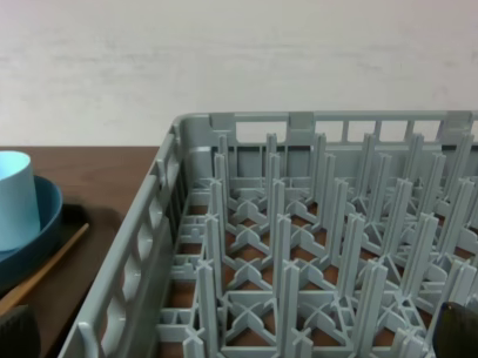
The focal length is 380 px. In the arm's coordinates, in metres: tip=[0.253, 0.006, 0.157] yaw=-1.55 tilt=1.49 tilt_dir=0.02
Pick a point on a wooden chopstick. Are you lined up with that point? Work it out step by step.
Wooden chopstick: at (18, 292)
Where the gripper would land if it went straight down: below the image
Offset right in the image ~ -0.201 m
Offset up in the image ~ 0.182 m
Image right, in the arm's axes = (cos(yaw), sin(yaw)) = (cos(-1.55), sin(-1.55)) = (0.021, -1.000)
Image up, in the arm's axes = (-sin(yaw), cos(yaw)) = (1.000, 0.021)
Move = offset right * image right + offset up * image up = -0.201 * (0.021, -1.000) + 0.182 * (1.000, 0.021) = (0.178, 0.205) m
Target = tip + move = (0.253, 0.006) + (0.178, 0.205) = (0.431, 0.211) m
Distance to move = sqrt(0.178**2 + 0.205**2) = 0.271 m
Lined up (within 0.02 m)? 0.271 >= 0.02, so no
